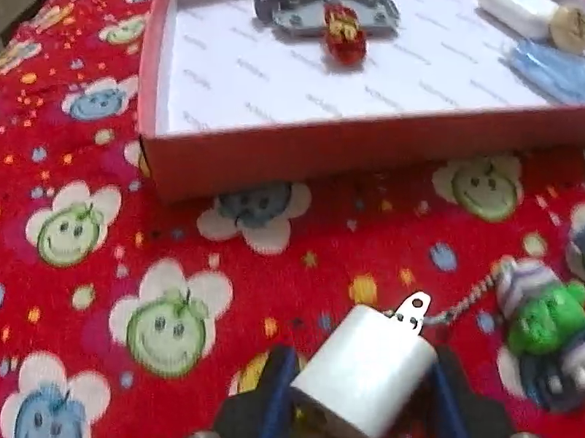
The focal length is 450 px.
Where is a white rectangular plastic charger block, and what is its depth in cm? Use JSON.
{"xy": [365, 382], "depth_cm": 10.1}
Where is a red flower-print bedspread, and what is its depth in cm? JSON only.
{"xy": [101, 256], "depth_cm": 13.8}
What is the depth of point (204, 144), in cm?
13.0
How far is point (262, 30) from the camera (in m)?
0.21
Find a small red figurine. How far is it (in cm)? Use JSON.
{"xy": [343, 34], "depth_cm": 19.1}
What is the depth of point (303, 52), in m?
0.20
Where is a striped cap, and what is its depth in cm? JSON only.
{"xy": [528, 278], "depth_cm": 13.1}
